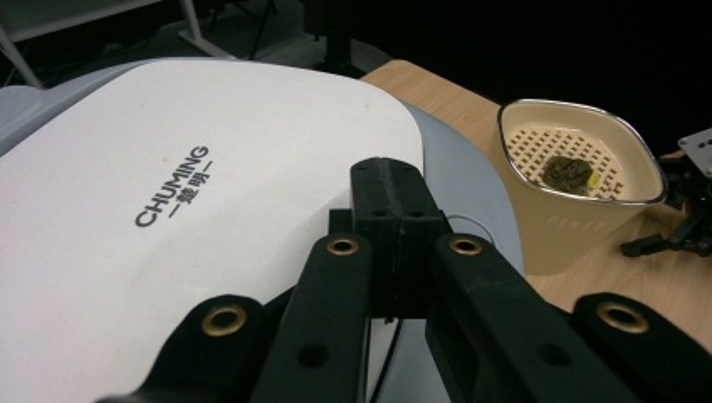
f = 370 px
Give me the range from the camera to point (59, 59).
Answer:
67.5 in, roughly.
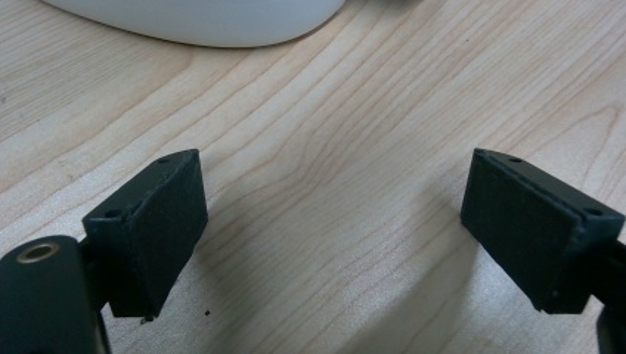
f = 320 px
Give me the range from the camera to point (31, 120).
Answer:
4.5 in, roughly.
